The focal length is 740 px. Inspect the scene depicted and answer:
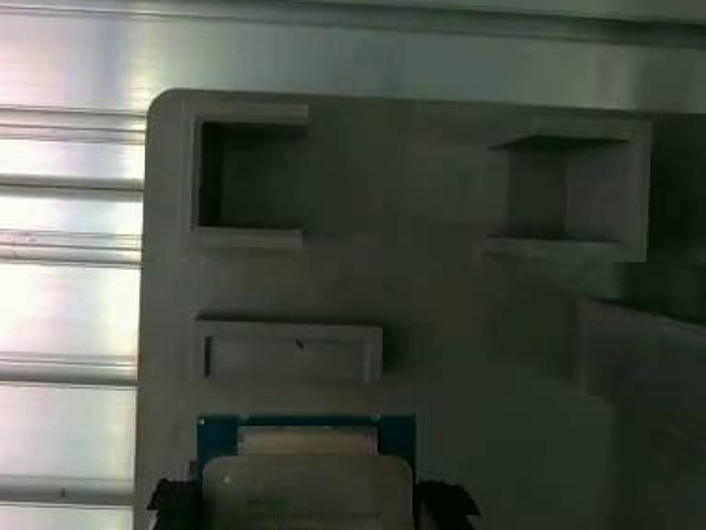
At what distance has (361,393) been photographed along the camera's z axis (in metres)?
0.239

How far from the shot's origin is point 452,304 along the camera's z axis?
0.241 metres

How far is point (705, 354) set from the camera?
0.610 feet

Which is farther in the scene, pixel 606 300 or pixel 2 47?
pixel 606 300

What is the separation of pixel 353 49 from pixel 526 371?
4.63 inches

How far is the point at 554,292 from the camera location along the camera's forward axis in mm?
246

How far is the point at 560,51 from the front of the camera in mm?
245

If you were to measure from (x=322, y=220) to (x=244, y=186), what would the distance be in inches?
1.05

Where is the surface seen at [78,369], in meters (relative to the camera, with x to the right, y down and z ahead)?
(-0.089, 0.034, 0.231)

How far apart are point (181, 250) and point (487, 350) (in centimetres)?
10.3

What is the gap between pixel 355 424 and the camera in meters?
0.156

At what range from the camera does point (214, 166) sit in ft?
0.705

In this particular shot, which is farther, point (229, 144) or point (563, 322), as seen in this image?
point (563, 322)

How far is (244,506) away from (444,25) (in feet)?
0.546

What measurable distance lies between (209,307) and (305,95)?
0.073 meters

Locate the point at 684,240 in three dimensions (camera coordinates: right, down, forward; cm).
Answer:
(10.6, -0.8, 25.1)

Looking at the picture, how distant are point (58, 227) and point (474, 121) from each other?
13.7cm

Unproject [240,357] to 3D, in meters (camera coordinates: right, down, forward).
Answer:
(-0.034, 0.028, 0.220)

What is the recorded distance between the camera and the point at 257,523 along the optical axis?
0.144 m

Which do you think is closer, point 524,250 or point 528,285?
point 524,250

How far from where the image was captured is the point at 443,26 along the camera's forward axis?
0.241 metres
